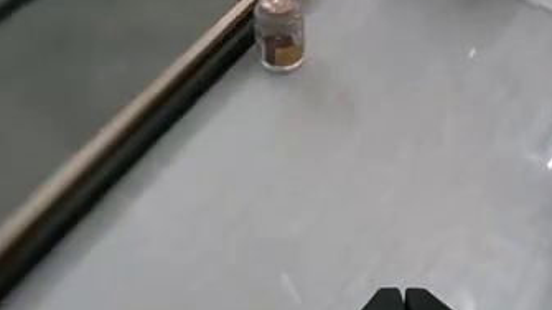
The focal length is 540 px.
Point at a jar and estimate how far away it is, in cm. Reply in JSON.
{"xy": [279, 14], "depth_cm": 42.0}
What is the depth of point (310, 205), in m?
0.400
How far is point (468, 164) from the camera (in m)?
0.428
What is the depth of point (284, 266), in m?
0.374
